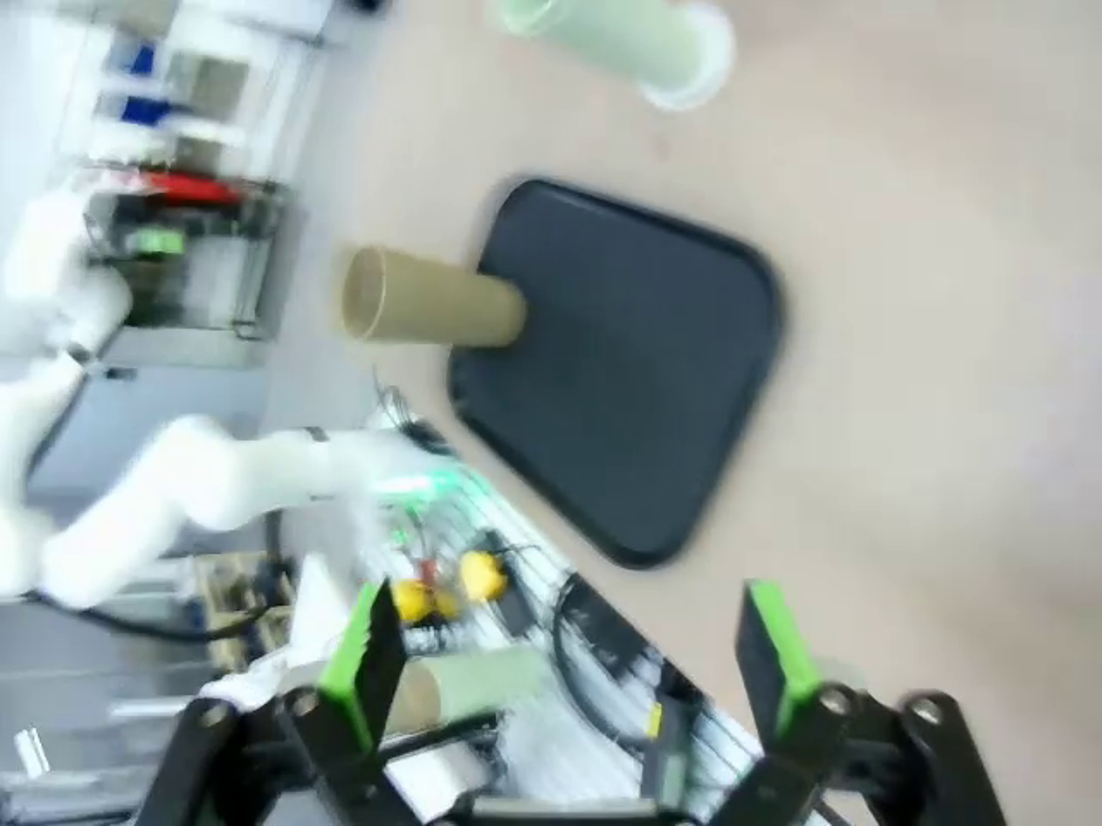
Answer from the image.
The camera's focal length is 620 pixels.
Q: Can the hand, opened 0.18 m, get around the tan cup at (431, 295)? Return a boolean.
A: True
Q: How big is the tan cup at (431, 295) along its longest side, in metres?
A: 0.181 m
Q: which one is more distant the mint cup at (620, 35) or the tan cup at (431, 295)
A: The tan cup
Q: From where this photo was taken, how far away is the tray at (631, 360), in metres?
A: 0.488 m
